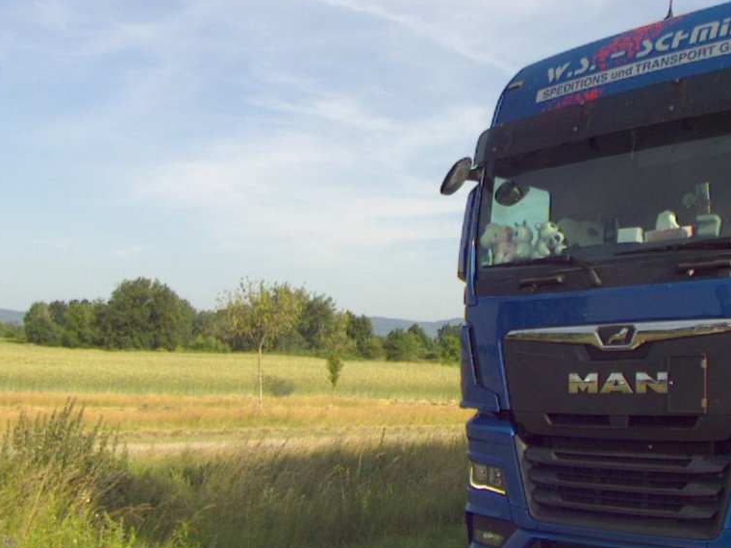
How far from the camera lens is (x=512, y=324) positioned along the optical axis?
238 inches

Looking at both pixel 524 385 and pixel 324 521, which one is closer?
pixel 524 385

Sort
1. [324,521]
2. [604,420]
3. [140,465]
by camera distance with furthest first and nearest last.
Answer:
[140,465]
[324,521]
[604,420]

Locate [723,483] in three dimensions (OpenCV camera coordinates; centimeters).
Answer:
(187, 106, 506)

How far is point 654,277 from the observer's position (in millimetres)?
5486

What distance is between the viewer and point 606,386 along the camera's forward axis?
5.52m

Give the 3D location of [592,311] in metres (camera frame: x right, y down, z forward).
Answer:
(1.32, 0.22, 5.68)

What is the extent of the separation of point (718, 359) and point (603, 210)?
223 centimetres

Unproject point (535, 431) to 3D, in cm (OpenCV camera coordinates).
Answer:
(104, 94, 593)

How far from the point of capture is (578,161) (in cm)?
739

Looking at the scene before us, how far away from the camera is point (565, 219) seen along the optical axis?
6.09 metres

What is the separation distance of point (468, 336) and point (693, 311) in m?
1.50

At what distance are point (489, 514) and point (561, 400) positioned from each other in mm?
987

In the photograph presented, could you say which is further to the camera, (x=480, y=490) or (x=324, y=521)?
(x=324, y=521)

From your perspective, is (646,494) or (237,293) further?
(237,293)

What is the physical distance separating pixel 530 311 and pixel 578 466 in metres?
0.95

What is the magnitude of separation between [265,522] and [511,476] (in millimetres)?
4521

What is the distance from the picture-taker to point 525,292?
236 inches

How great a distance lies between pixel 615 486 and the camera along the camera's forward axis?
5514 millimetres

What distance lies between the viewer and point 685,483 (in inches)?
204

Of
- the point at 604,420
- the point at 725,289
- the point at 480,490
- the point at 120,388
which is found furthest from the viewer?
the point at 120,388

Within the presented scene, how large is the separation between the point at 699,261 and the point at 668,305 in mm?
274

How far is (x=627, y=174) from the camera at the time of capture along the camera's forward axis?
23.6 feet
